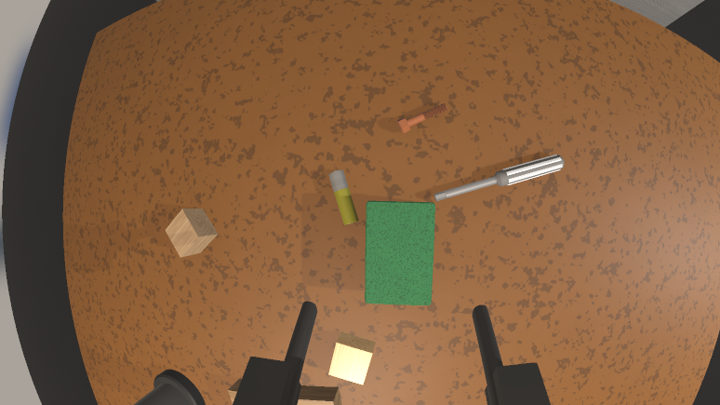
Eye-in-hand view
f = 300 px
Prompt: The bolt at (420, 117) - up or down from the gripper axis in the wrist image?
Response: up

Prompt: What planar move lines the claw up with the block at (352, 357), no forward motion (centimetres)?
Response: left by 4 / down by 14

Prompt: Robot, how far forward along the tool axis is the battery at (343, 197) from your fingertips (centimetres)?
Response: 15

